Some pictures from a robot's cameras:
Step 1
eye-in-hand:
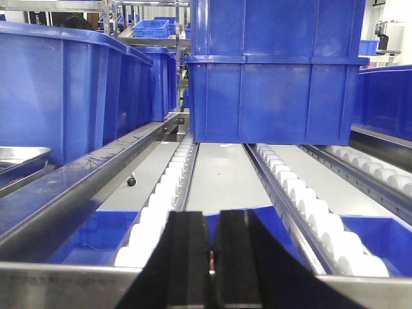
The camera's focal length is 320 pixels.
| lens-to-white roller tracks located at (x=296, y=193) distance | 14.6 in |
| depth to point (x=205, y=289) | 2.9 in |
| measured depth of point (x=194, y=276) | 3.0 in |
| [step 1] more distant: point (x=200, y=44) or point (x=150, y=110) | point (x=150, y=110) |
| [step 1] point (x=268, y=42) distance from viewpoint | 23.8 in |
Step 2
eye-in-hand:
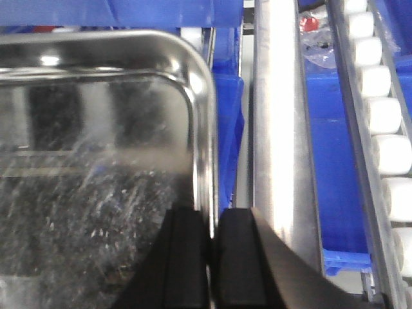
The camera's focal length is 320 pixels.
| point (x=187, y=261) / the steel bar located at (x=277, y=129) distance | 6.4 in |
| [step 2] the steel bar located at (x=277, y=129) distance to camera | 9.1 in |
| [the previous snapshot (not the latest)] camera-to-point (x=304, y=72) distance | 24.0 in |
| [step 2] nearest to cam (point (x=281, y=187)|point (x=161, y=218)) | point (x=161, y=218) |
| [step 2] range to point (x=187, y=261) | 3.4 in |
